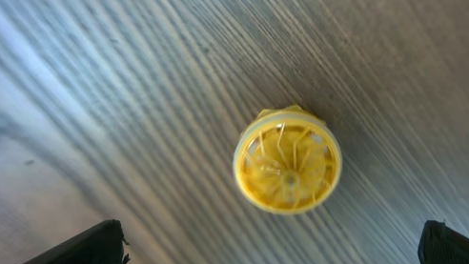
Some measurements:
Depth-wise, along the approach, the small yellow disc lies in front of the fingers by two inches.
